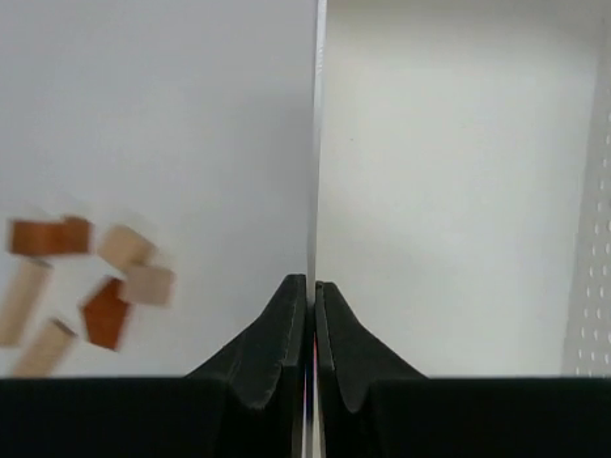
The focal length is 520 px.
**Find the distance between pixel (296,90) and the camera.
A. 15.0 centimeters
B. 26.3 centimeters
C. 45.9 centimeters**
C

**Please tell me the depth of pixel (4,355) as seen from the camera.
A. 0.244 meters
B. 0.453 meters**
B

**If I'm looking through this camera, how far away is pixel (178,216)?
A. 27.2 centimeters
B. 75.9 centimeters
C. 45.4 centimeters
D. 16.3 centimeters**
C

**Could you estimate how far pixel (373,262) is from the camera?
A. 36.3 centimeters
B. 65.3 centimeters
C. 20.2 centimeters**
C

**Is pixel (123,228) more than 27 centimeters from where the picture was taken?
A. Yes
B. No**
A

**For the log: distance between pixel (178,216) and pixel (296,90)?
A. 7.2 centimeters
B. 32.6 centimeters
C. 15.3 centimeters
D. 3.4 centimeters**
C

